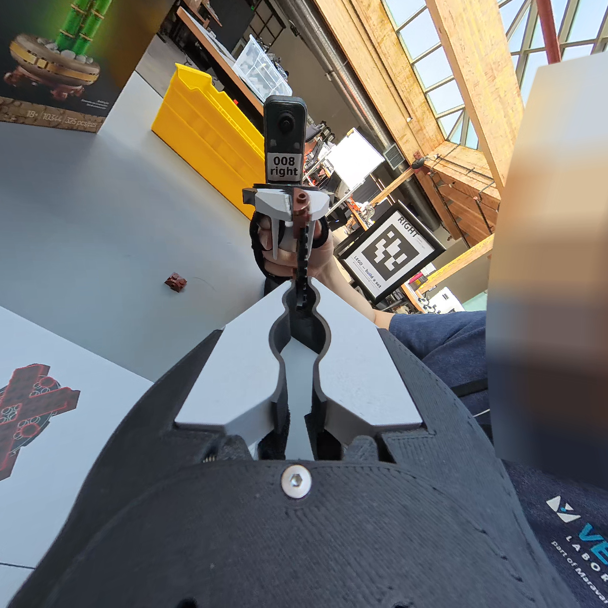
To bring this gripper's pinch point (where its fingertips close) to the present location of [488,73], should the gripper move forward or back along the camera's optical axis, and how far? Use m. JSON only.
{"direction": "forward", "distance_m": 3.314}

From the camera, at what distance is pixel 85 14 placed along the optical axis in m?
0.20

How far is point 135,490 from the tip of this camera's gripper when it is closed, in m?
0.12

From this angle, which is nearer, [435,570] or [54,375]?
[435,570]

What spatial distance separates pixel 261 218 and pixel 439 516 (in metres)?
0.25

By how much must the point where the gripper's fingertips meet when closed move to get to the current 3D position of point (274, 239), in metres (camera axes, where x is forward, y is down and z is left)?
(0.076, -0.044, 0.026)

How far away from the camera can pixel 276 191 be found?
0.23m

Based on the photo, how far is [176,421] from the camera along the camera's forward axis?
0.07 m

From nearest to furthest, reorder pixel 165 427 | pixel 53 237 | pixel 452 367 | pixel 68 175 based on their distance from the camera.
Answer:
pixel 165 427 → pixel 53 237 → pixel 68 175 → pixel 452 367

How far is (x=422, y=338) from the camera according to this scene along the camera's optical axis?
44.2 centimetres

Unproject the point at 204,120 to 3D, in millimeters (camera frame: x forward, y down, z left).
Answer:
(405, -291, 158)

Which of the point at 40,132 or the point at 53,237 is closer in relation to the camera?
the point at 53,237

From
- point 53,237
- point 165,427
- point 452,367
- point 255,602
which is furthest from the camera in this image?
point 452,367

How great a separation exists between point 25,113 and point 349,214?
5.01 m

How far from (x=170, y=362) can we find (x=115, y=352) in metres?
0.04

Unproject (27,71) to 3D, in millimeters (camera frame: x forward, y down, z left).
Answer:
(198, -181, 215)

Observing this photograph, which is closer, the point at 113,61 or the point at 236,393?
the point at 236,393

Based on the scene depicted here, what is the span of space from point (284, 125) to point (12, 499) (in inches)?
13.00

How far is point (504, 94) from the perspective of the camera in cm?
361.4

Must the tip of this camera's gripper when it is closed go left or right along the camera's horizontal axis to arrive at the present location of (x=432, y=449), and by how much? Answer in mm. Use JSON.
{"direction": "right", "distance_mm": 30}

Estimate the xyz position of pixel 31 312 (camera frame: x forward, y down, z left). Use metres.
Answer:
(0.156, 0.005, 0.166)

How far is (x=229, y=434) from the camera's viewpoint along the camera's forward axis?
0.207 ft

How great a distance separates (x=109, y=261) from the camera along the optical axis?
0.22 meters

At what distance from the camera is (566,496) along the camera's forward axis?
0.746 ft

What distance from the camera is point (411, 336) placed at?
1.476ft

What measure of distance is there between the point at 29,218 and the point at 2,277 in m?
0.06
